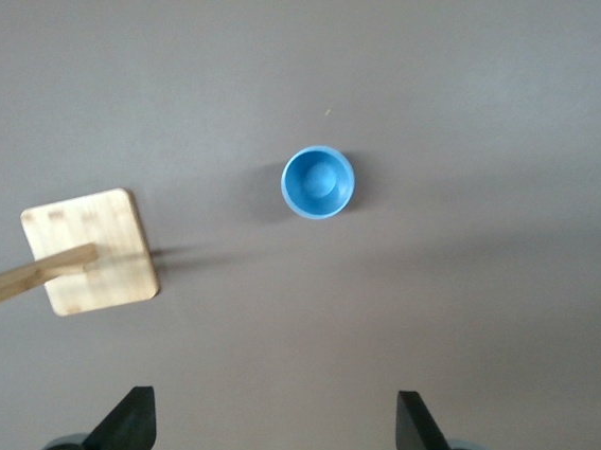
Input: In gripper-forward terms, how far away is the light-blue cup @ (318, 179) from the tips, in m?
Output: 0.40 m
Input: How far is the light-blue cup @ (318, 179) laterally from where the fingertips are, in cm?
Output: 3 cm to the right
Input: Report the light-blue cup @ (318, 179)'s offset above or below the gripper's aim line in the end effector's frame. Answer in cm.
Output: 13 cm up
